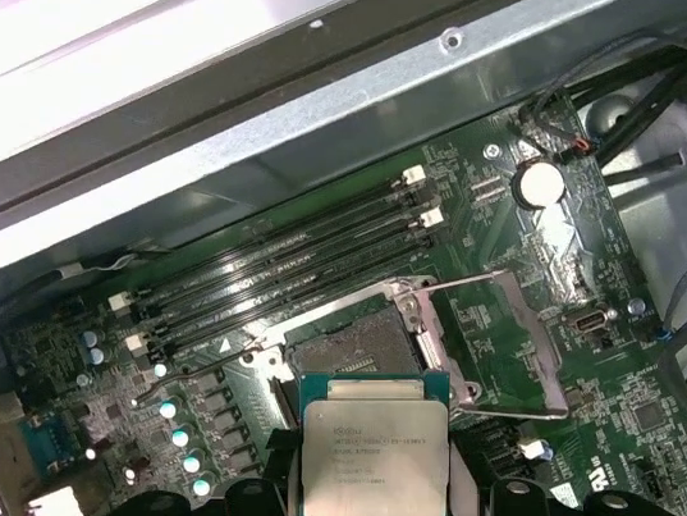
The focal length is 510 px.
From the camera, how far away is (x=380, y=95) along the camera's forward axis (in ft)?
0.315

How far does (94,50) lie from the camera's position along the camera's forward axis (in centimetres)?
26.9

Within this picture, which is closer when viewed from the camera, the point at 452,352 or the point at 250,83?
the point at 250,83

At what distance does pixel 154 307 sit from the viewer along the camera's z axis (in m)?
0.248

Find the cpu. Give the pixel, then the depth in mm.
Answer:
(375, 457), 144 mm

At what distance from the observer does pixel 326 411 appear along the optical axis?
5.68 inches

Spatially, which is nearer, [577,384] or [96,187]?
[96,187]

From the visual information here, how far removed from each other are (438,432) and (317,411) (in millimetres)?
35

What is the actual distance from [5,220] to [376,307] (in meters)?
0.171

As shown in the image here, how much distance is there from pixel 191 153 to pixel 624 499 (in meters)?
0.111

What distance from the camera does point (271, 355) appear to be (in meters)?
0.246

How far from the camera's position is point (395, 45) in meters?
0.095

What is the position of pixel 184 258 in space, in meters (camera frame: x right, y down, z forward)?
(-0.078, 0.000, 0.251)

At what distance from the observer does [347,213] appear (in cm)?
24.4

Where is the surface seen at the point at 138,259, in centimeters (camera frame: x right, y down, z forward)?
(-10.0, 0.1, 24.7)

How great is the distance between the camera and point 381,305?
0.806 feet

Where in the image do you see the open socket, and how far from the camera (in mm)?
(355, 346), 246 mm

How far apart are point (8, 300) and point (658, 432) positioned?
0.297 metres

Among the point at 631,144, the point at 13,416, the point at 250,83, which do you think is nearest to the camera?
the point at 250,83
